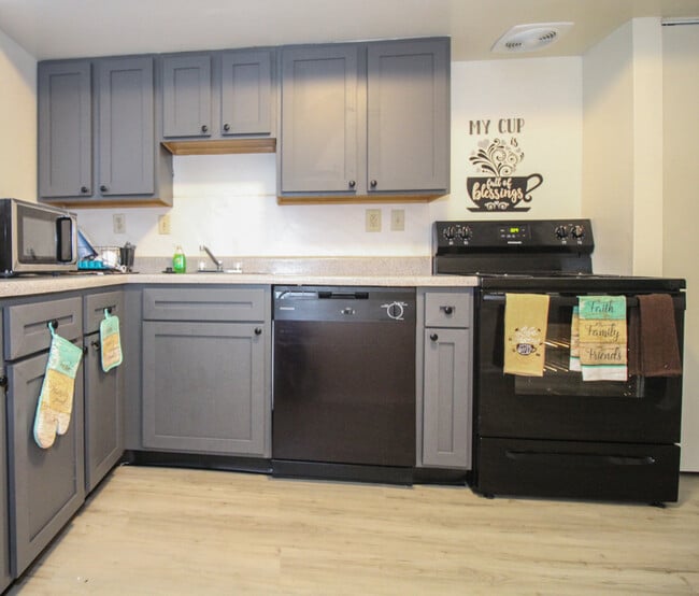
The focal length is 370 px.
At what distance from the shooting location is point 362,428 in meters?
1.64

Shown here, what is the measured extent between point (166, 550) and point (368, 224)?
1.77 m

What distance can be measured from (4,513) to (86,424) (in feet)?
1.38

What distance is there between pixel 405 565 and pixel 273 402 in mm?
803

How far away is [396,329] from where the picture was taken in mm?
1617

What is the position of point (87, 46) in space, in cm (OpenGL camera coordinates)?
(-138, 132, -195)

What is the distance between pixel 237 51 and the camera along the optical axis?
6.43 feet

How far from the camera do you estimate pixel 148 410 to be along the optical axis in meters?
1.72

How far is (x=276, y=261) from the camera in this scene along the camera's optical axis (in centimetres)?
220

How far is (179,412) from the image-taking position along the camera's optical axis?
1.71 metres

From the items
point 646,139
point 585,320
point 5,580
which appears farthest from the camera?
point 646,139

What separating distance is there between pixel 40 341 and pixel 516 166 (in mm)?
2361

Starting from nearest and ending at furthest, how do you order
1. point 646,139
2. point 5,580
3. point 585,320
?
point 5,580
point 585,320
point 646,139

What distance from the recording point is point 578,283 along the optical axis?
58.4 inches

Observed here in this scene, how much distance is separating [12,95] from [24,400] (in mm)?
1785

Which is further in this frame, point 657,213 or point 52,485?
point 657,213

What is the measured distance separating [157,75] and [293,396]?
1852 millimetres

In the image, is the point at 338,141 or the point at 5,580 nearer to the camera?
the point at 5,580

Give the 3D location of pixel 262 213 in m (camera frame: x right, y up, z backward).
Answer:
(-0.52, 0.51, -2.24)

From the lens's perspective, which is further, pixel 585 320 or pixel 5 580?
pixel 585 320

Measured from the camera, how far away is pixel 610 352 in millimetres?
1448

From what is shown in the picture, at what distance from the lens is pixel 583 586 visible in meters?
1.14

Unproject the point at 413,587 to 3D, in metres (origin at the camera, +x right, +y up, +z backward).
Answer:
(0.19, -0.88, -1.13)
